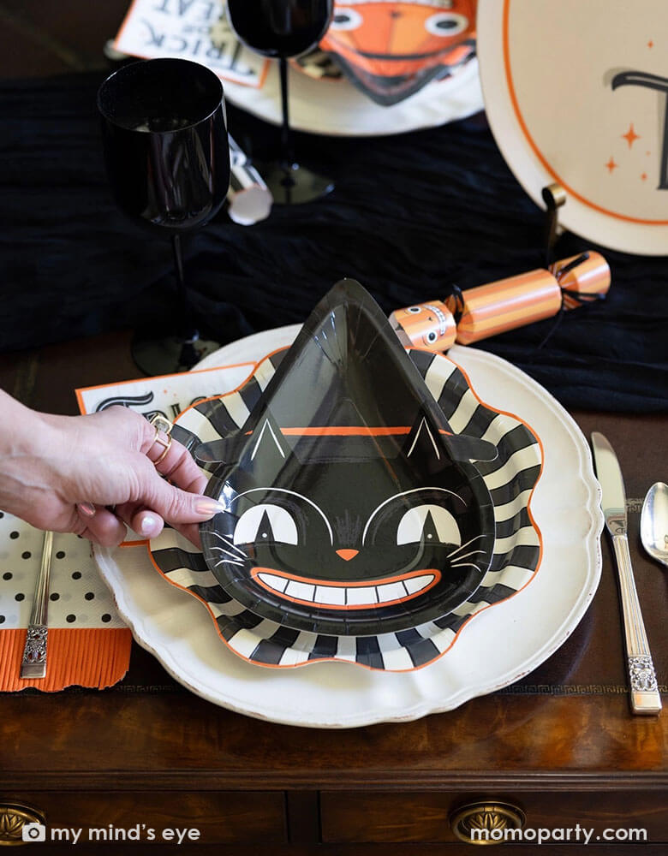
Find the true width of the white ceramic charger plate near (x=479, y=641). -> Around 26.8 centimetres.
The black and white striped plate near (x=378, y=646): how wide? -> Around 22.3 centimetres.
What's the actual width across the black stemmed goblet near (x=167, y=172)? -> Around 7.7 centimetres.
